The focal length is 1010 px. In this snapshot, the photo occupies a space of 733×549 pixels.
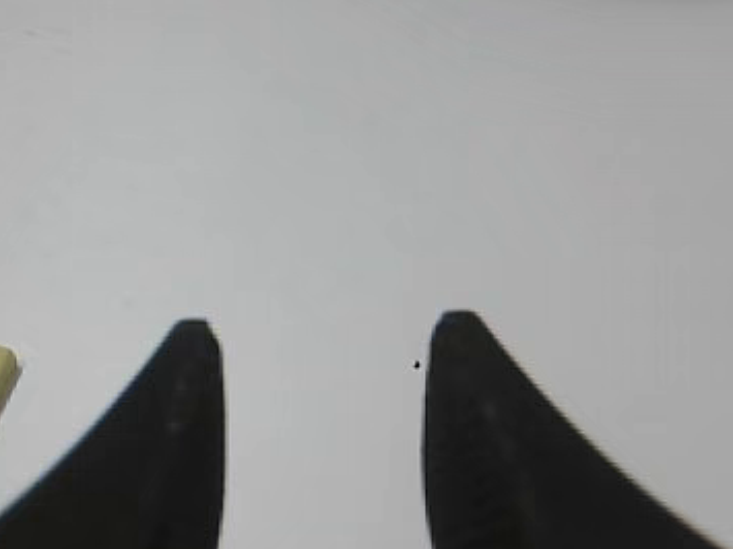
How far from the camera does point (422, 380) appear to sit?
36.6cm

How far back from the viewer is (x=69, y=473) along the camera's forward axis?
0.085 meters

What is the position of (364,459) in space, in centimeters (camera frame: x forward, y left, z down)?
(35.0, 0.1, 6.2)

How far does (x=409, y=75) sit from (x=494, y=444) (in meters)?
0.370

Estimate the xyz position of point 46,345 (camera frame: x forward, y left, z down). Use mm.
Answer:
(369, 116, 26)

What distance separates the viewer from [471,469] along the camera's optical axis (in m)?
0.097

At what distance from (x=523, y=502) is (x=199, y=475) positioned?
3.3 centimetres

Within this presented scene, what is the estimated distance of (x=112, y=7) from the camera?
0.464 m

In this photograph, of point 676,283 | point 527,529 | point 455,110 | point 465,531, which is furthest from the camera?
point 455,110

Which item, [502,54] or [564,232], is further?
[502,54]

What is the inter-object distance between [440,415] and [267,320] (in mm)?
270

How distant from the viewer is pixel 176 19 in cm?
46.1

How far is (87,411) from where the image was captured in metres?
0.356

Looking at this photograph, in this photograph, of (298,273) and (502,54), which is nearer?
(298,273)

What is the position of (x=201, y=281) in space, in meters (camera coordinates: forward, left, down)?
(0.385, 0.063, 0.003)

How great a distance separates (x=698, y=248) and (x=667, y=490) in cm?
10.1

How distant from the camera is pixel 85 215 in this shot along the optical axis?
0.400m

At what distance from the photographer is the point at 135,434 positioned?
91mm

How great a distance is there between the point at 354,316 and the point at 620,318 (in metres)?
0.099

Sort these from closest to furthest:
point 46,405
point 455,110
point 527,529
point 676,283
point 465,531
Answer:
point 527,529
point 465,531
point 46,405
point 676,283
point 455,110

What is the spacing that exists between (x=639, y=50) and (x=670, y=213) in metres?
0.092

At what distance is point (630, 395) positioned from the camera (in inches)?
14.37
